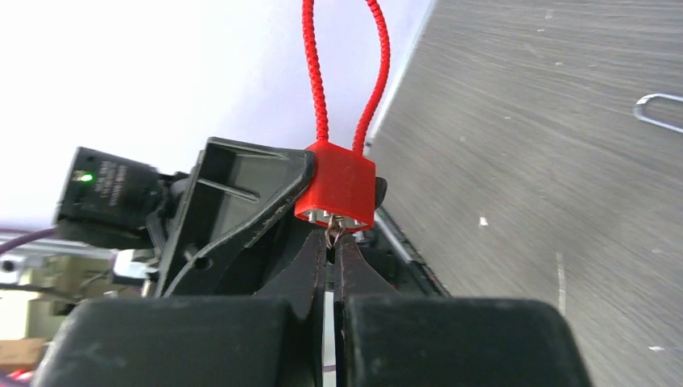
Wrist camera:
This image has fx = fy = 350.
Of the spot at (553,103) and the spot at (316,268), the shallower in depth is the spot at (316,268).
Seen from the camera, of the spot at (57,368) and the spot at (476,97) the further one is the spot at (476,97).
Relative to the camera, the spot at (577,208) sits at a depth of 32.2 centimeters.
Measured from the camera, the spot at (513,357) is 3.1 centimeters away.
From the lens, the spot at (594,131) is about 32.1 centimeters away.
